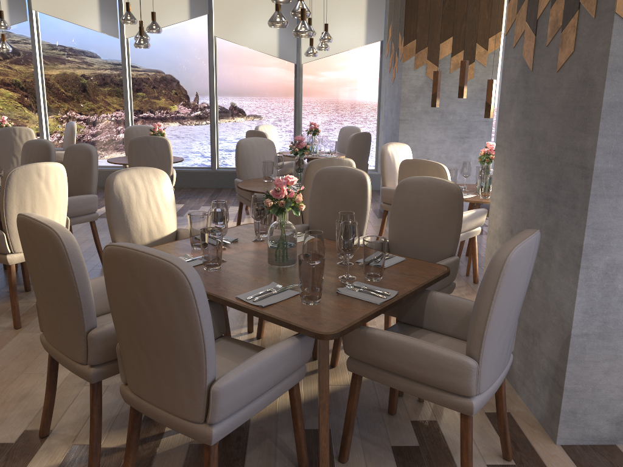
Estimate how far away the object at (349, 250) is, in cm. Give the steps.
Endpoints: (348, 221), (348, 282)
Physical size ≈ 26.1 cm
Apparent size = 282 - 221 = 61 px
Focal length ≈ 540 px
Distance = focal length · physical size / apparent size = 540 · 26.1 / 61 = 231.0 cm
